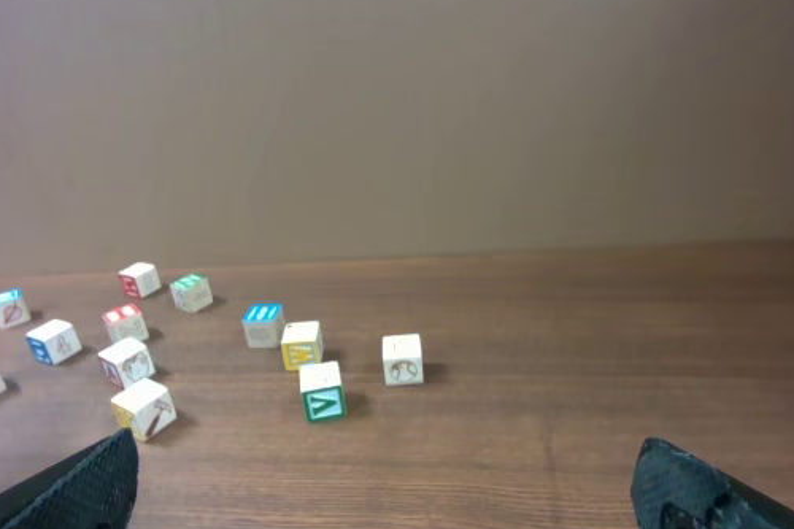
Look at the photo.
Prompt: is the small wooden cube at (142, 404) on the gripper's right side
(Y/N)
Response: N

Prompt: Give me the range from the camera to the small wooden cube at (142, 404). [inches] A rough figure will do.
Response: About 15 inches

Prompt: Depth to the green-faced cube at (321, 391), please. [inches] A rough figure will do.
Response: About 15 inches

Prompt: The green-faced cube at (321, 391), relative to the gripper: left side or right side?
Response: Left

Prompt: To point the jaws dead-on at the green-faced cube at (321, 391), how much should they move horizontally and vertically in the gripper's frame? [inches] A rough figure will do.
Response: Left by 2 inches, then down by 6 inches

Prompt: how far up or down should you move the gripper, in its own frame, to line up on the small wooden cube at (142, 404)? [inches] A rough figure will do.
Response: Down by 7 inches

